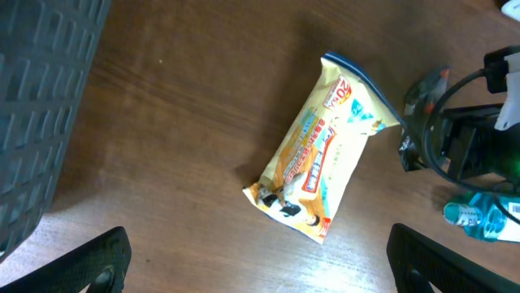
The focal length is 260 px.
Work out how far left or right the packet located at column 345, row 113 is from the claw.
Right: 9.9 centimeters
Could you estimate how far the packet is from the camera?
About 30.8 centimeters
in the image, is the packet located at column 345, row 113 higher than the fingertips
Yes
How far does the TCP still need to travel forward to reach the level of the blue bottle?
About 22.3 centimeters
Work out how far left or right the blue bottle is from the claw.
Right: 30.7 centimeters
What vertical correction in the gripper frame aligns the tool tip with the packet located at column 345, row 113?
Down: 2.9 centimeters
